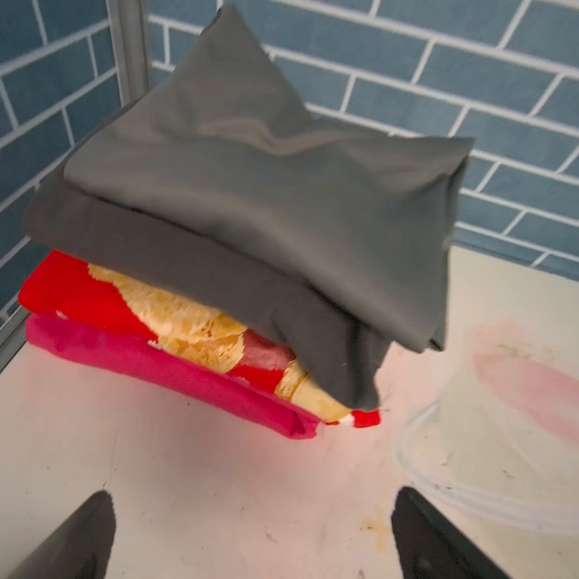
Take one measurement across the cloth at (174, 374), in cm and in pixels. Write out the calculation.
Real size ≈ 22.8 cm
Opposite edges: (26, 322), (317, 425)
Size in the image = √((317 - 26)² + (425 - 322)²) = 309 px
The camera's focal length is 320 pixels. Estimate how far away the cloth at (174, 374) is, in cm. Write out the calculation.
Depth = focal length · real size / size in the image = 320 · 22.8 / 309 = 23.6 cm
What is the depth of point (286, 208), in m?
0.198
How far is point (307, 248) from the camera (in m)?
0.181
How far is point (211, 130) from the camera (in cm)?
24.6
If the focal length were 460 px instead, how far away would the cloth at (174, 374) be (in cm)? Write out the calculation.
Depth = focal length · real size / size in the image = 460 · 22.8 / 309 = 33.9 cm
